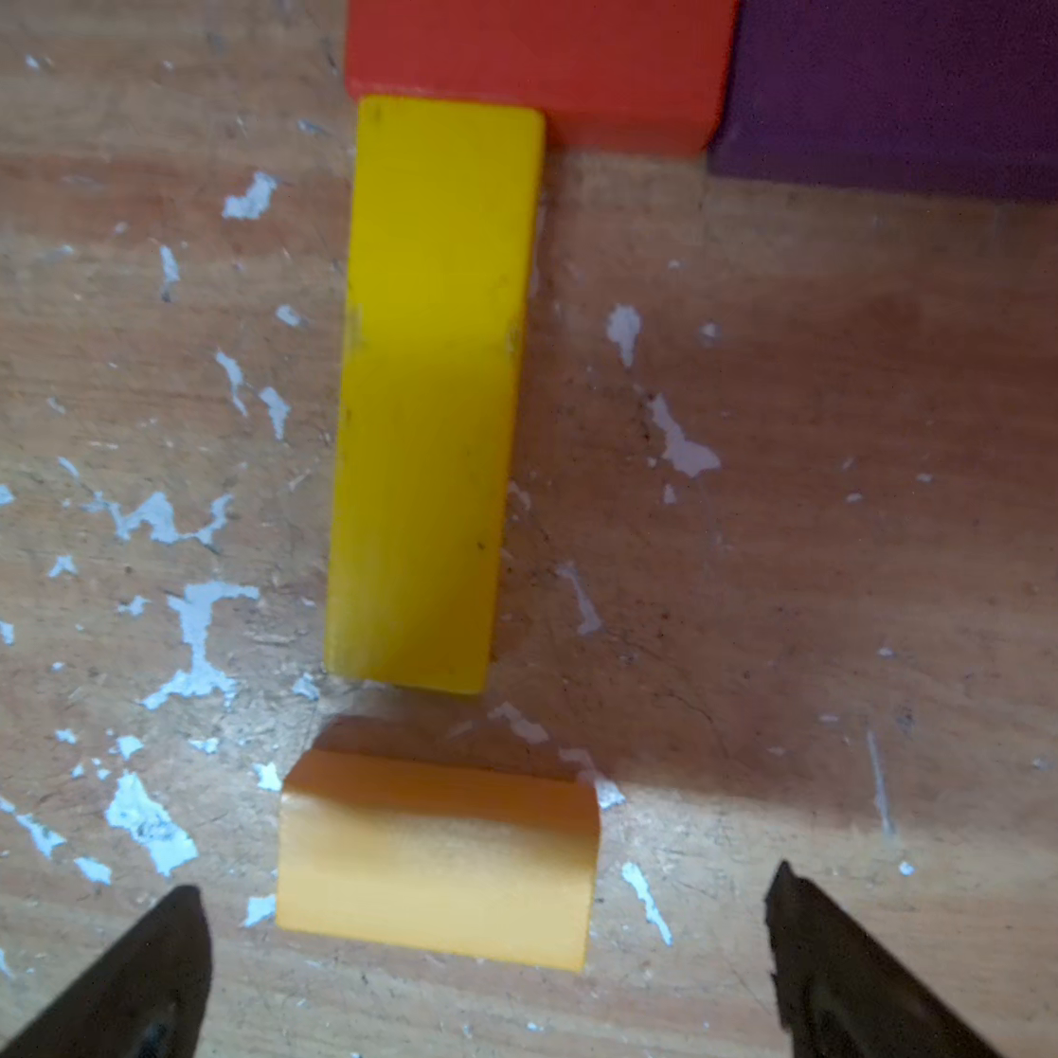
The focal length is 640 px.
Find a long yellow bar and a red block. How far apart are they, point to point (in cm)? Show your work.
Long yellow bar: pixel (449, 159), depth ≈ 10.1 cm
Red block: pixel (619, 64), depth ≈ 9.7 cm
Offset across the image ≈ 2.8 cm
Depth offset = 10.1 − 9.7 = 0.4 cm
Distance = √(offset across the image² + depth offset²) = √(2.8² + 0.4²) = 2.8 cm
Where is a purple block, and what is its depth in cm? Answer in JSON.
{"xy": [941, 97], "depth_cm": 9.4}
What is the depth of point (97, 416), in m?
0.127
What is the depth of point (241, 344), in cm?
12.2
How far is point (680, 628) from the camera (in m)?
0.124
